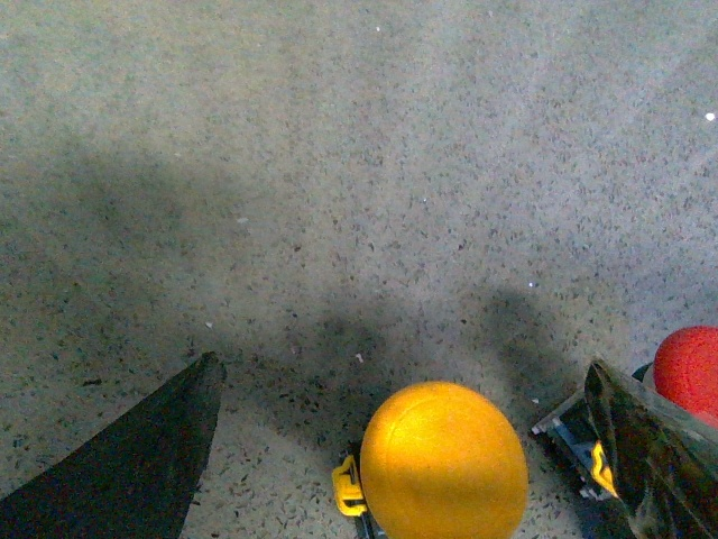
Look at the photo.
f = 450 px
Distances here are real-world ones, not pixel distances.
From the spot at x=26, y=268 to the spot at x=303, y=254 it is 11.9 cm.
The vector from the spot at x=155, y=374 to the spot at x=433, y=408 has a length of 12.1 cm.
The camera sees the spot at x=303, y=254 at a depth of 20.6 cm.
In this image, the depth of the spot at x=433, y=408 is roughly 10.0 cm.
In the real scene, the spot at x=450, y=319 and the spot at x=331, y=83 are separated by 17.0 cm, point to point.
